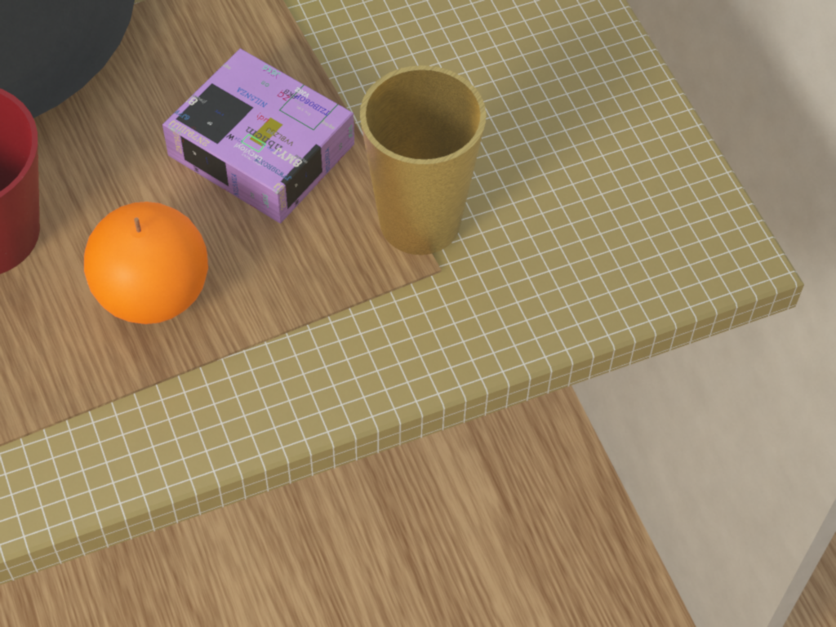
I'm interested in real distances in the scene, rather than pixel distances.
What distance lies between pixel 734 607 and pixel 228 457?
78.8 cm

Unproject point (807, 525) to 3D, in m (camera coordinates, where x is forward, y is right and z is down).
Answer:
(1.288, 0.308, 0.168)

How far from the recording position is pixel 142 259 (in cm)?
84.6

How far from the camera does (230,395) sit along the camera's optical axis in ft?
2.862

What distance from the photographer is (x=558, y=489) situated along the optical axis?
1709 mm

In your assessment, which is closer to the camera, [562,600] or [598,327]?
[598,327]

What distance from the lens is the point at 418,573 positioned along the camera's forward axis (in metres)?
1.657

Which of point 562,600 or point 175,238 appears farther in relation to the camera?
point 562,600

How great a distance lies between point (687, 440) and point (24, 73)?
74.5cm

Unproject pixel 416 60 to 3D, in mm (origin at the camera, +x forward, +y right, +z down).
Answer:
(999, -1, -156)

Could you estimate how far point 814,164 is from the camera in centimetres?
108.6

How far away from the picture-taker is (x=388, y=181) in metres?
0.859

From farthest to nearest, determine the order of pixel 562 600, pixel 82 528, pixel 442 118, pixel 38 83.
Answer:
pixel 562 600 > pixel 38 83 > pixel 442 118 > pixel 82 528

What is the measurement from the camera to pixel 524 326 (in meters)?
0.898

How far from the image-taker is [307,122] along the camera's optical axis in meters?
0.931

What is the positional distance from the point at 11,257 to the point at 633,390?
81.8 centimetres

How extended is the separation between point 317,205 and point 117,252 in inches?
5.38
